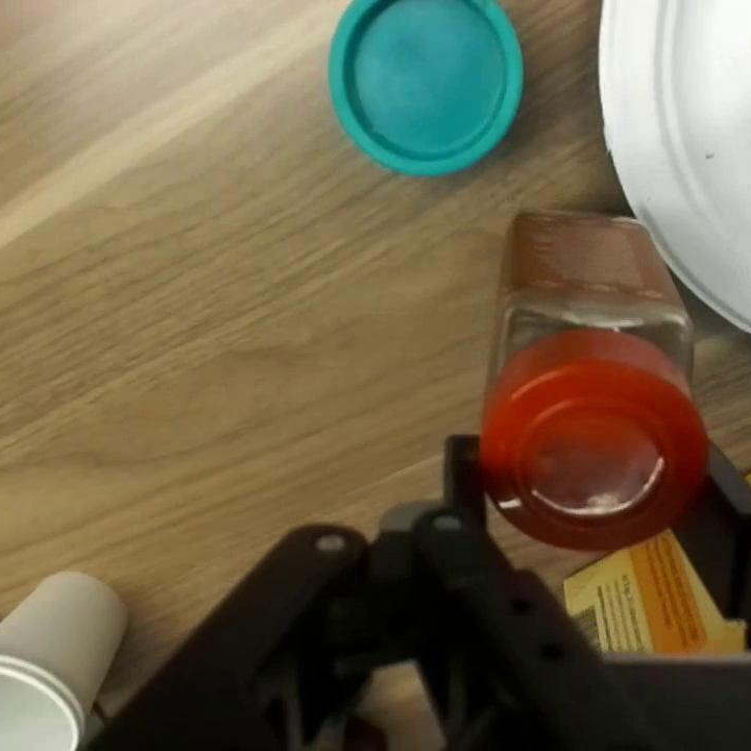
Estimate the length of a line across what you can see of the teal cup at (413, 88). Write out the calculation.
Real size ~ 5.1 cm
Opposite edges: (329, 88), (522, 88)
Size in pixels = 522 - 329 = 193 px
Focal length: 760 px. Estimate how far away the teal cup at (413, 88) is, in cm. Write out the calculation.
Distance from the camera = focal length * real size / size in pixels = 760 * 5.1 / 193 = 20.1 cm
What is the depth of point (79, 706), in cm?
31.0
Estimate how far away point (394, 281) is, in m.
0.281
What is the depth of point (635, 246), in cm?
19.3
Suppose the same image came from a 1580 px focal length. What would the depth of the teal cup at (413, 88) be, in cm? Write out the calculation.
Distance from the camera = focal length * real size / size in pixels = 1580 * 5.1 / 193 = 41.8 cm
